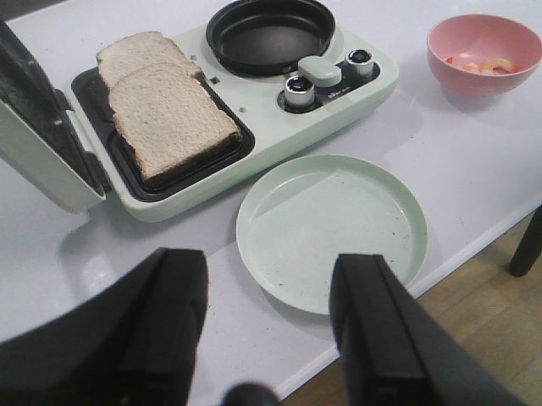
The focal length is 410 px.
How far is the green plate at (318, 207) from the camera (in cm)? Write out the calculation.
Physical span ≈ 18.5 cm
Edges: (243, 261), (415, 199)
Span in the image = sqrt((415 - 243)^2 + (261 - 199)^2) = 183 px
Distance from the camera = focal length * physical span / span in the image = 410 * 18.5 / 183 = 41.4 cm
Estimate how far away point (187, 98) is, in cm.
45.1
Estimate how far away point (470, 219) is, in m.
0.426
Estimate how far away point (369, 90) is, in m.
0.474
